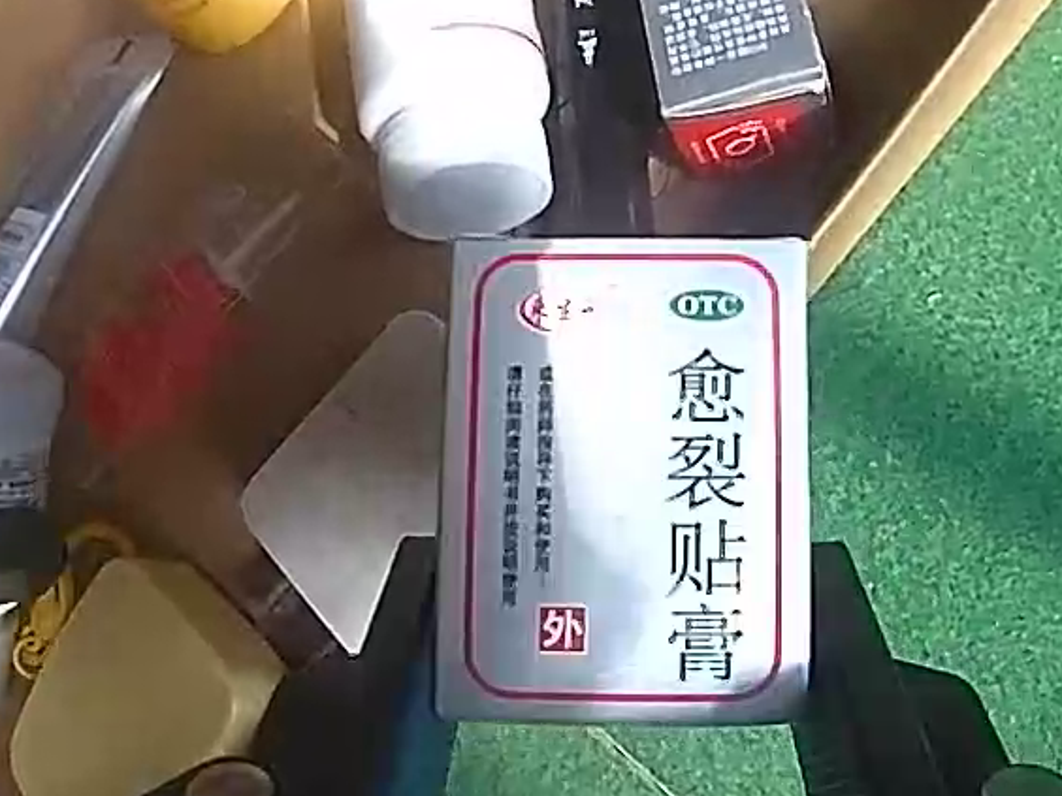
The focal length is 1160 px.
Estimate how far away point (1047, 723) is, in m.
0.164
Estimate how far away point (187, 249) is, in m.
0.241
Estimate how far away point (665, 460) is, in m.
0.102
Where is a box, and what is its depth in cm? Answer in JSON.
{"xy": [626, 390], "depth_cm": 10.4}
